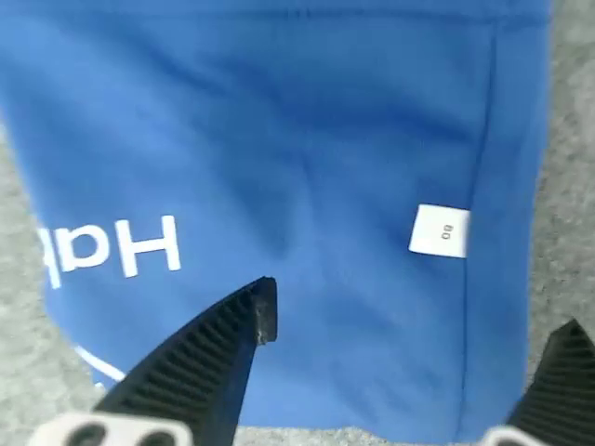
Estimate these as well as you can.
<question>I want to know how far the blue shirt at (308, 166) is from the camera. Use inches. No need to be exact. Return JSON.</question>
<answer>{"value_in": 6}</answer>
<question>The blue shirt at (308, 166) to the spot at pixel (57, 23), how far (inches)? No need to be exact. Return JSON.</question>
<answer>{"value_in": 4}</answer>
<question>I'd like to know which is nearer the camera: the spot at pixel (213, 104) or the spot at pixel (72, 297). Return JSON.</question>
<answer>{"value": "spot at pixel (213, 104)"}</answer>
